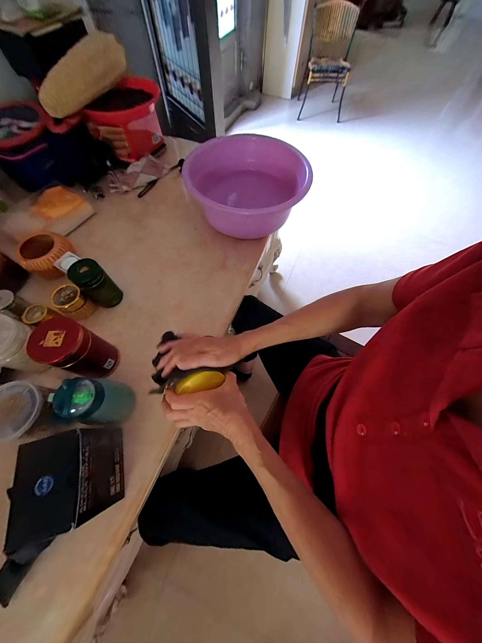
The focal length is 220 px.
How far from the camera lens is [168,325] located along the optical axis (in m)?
0.536

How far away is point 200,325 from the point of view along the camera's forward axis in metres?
0.532

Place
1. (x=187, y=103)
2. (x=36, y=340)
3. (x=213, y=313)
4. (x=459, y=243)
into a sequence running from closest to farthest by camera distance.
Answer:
(x=36, y=340) → (x=213, y=313) → (x=187, y=103) → (x=459, y=243)

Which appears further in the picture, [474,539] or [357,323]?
[357,323]

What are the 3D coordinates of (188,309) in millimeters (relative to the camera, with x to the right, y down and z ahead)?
(-133, -31, 554)

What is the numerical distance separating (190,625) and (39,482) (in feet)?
3.006

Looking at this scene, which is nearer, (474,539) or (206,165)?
(474,539)

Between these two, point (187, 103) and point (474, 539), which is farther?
point (187, 103)

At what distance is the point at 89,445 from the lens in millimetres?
322

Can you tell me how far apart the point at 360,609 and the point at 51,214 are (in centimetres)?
97.1

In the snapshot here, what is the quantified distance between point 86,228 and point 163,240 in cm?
23.0

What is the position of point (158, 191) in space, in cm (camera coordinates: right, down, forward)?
(-27.8, -43.9, 74.1)

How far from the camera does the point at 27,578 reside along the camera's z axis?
1.121ft

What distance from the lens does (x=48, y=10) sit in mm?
640

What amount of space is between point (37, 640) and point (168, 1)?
1.839m

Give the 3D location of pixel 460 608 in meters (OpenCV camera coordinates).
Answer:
(0.135, 0.177, 0.135)

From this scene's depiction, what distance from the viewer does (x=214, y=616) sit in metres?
0.734

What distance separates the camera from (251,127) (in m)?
2.153

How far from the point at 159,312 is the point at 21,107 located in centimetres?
77.5

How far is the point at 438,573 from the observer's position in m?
0.152

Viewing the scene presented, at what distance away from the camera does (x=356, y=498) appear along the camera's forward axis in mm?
234

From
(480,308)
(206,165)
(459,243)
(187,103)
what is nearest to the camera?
(480,308)

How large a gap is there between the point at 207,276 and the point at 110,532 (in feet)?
1.795
